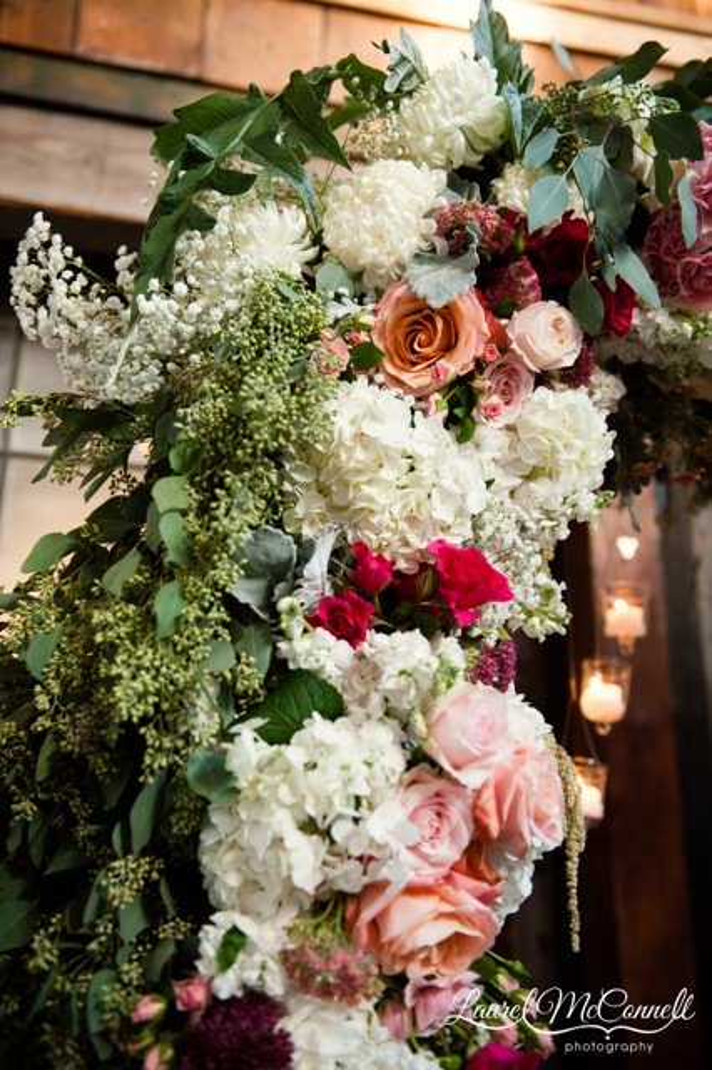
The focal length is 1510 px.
the white dahlia at column 381, row 219 depth from viewpoint	111.8 centimetres
camera depth of the burgundy flower at column 238, row 1037	87.5 centimetres
point column 388, row 330-the peach rose at column 425, row 925 closer to camera	the peach rose at column 425, row 925
point-to-point distance the burgundy flower at column 238, row 1037–the white dahlia at column 381, row 219	58.5 centimetres
camera depth of the white hydrangea bloom at column 385, row 477	103.6 centimetres
real distance the peach rose at column 425, row 925 to the white hydrangea bloom at column 385, row 477	30.2 centimetres
3D dist point column 470, row 853 to point column 79, row 363	45.2 centimetres
